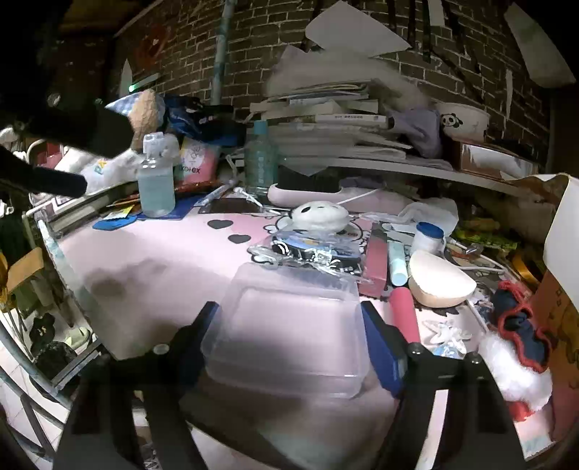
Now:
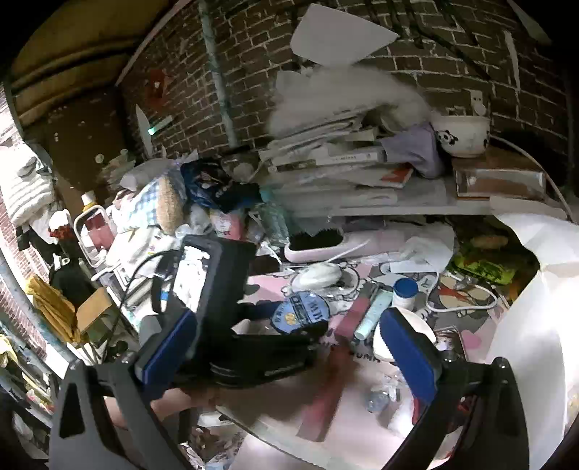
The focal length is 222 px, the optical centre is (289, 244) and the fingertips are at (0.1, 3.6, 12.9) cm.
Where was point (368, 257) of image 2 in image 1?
[367, 213]
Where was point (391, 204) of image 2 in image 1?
[397, 161]
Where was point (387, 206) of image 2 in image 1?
[391, 163]
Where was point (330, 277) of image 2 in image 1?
[339, 217]
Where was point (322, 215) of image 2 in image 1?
[317, 164]
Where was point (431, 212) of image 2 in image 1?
[438, 174]
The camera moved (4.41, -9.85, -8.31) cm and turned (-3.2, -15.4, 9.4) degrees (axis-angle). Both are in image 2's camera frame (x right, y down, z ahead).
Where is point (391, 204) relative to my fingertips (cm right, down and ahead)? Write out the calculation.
In image 1: (397, 161)
Lens distortion: too large to triangulate
Depth by eye ≈ 29.2 cm
Right of the camera ≈ 14.7 cm
Down from the camera ≈ -5.8 cm
Offset = (right, down, depth) - fingertips = (14.7, -5.8, 29.2) - (0.1, 3.6, 12.9) = (14.6, -9.4, 16.3) cm
Would closing now pinch that exact spot? no
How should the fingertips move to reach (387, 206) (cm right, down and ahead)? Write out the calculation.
In image 1: (391, 163)
Lens distortion: too large to triangulate
Depth by eye ≈ 29.5 cm
Right of the camera ≈ 14.1 cm
Down from the camera ≈ -5.5 cm
Offset = (right, down, depth) - fingertips = (14.1, -5.5, 29.5) - (0.1, 3.6, 12.9) = (14.0, -9.1, 16.6) cm
Would closing now pinch that exact spot? no
